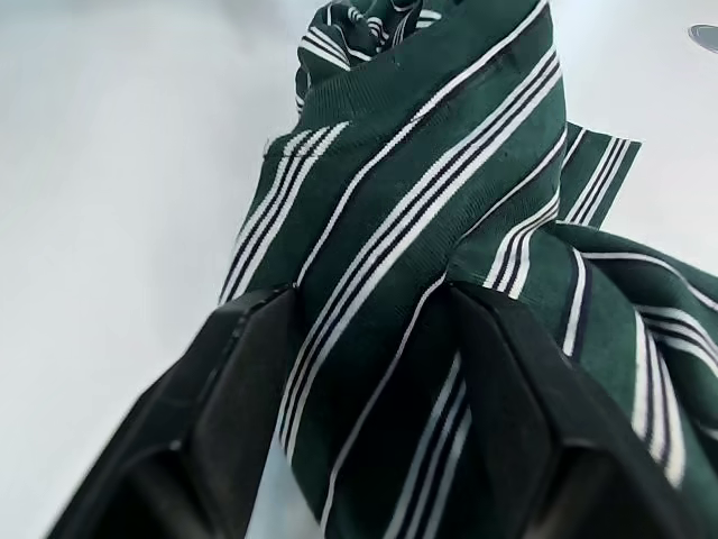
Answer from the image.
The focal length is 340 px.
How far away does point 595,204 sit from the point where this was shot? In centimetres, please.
15.4cm
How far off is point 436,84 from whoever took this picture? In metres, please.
0.103m
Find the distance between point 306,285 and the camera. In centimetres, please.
10.0cm
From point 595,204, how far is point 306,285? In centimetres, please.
13.8cm
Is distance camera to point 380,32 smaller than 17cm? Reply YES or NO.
YES
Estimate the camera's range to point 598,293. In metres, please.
0.102m
